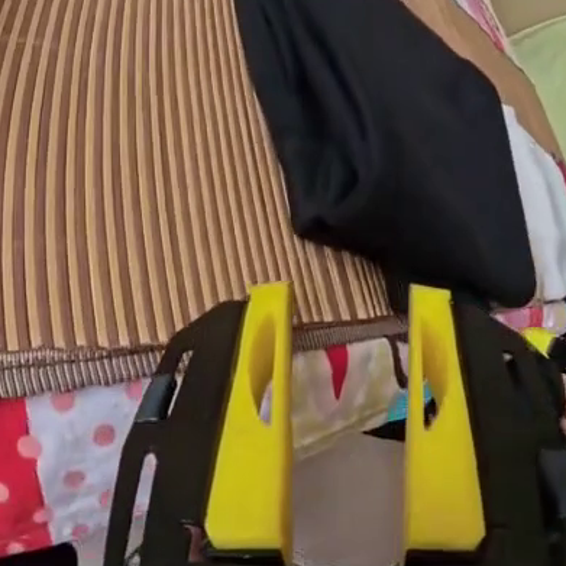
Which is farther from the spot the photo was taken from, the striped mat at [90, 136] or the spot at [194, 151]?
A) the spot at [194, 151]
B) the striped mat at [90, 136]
A

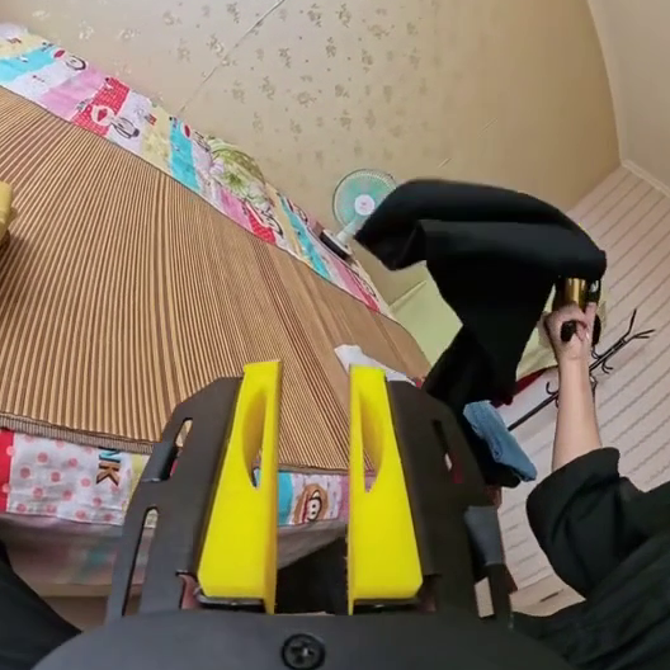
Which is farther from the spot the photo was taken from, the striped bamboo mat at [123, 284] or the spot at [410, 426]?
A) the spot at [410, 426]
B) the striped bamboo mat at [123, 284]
B

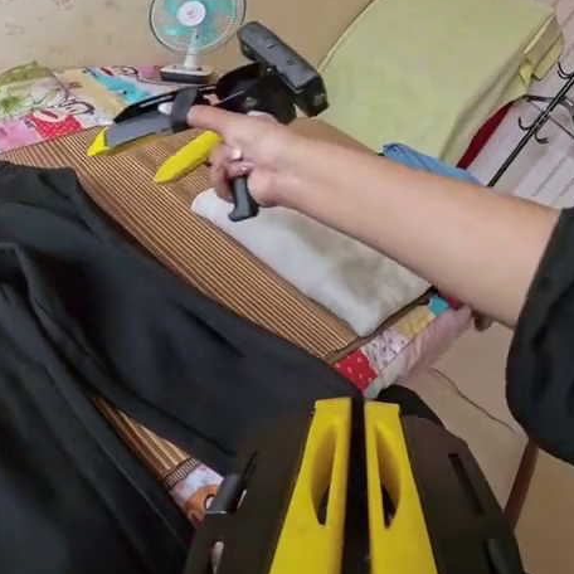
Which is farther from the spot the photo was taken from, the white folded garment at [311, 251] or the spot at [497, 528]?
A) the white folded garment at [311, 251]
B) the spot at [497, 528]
A

